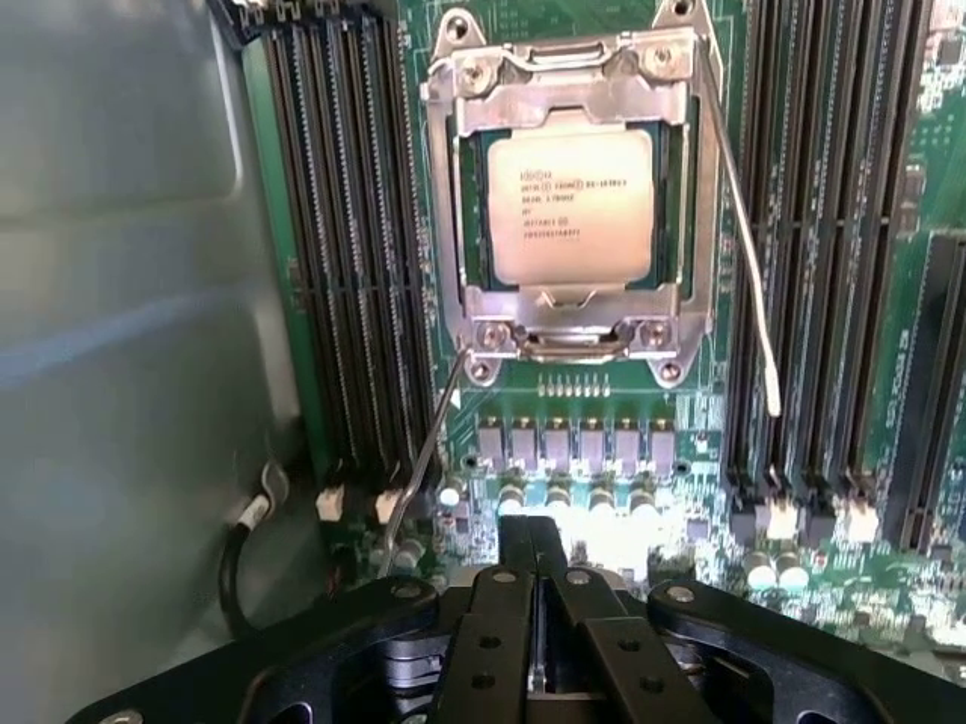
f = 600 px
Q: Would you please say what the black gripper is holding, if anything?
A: The gripper does not appear to be holding anything, and its jaws look closed.
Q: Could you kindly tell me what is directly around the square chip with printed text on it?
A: The chip sits inside a silver metal frame on the green circuit board.
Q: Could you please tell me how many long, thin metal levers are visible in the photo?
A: Two levers.
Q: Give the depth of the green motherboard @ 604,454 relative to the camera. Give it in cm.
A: 18.1 cm.
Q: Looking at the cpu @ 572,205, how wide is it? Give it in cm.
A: 4.3 cm.
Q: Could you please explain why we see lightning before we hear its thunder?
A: Light travels through air much faster than sound does, so the flash reaches us first.
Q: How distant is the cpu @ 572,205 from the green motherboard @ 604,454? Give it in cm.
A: 7.5 cm.
